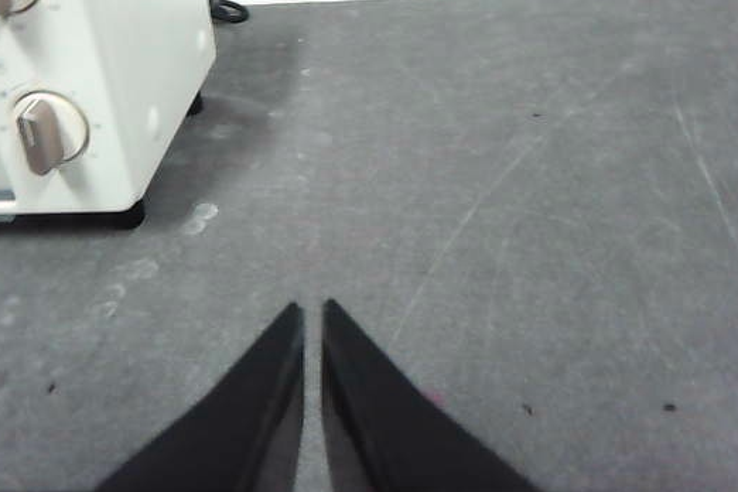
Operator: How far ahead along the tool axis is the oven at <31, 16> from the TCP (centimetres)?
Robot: Around 17.8 centimetres.
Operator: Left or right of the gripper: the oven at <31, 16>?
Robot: Left.
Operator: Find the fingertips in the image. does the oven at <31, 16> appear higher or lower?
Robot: Higher.
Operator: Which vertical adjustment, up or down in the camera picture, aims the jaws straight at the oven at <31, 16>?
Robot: Up.
